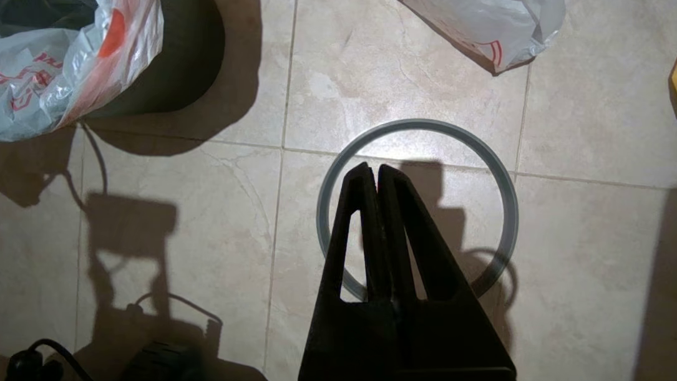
- the bin located at x=188, y=47 range from camera: 0.462 metres.
- farther item, the surface at x=186, y=328 vs the surface at x=523, y=305: The surface at x=186, y=328.
- deeper object, the surface at x=548, y=16 vs the surface at x=7, y=251: The surface at x=7, y=251.
